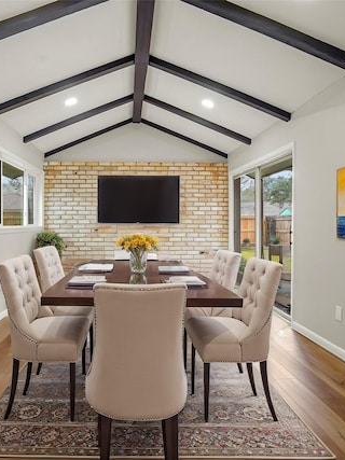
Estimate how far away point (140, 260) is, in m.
2.498
